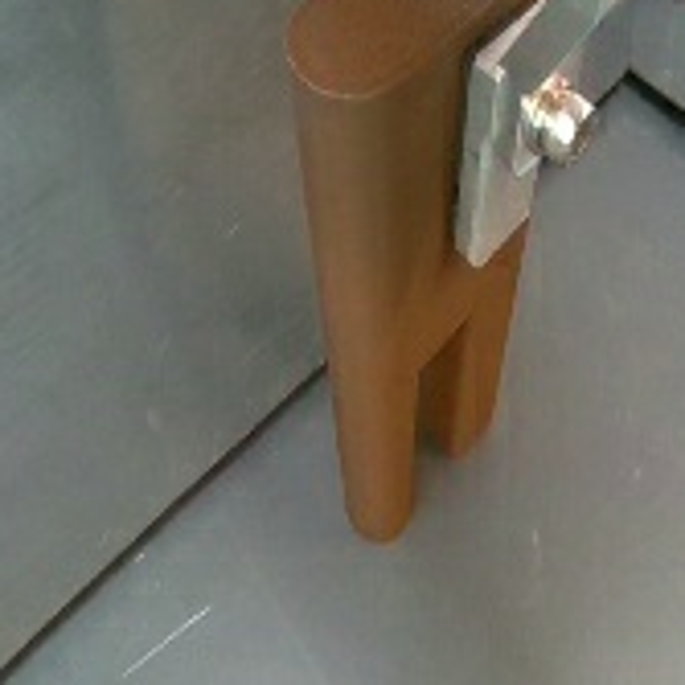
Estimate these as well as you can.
Q1. Depth of the spot at [539, 572] from the viewer (centimetres)?
A1. roughly 21.7 cm

Q2. Range to the spot at [178, 84] (centimetres)?
A2. roughly 22.0 cm

Q3. Depth estimate for the spot at [244, 14], please. [centimetres]
A3. roughly 22.7 cm

Q4. What's the range from the camera to the spot at [674, 321] (centimetres)?
A4. roughly 25.4 cm

Q5. I need to know which of the spot at [555, 666] and the spot at [440, 469] is farther from the camera.
A5. the spot at [440, 469]

Q6. Next, the distance between the spot at [244, 14] and the spot at [674, 321]. [centimetres]
A6. roughly 19.2 cm

Q7. I want to know how far the spot at [6, 395] is from the camera. [centimetres]
A7. roughly 20.7 cm

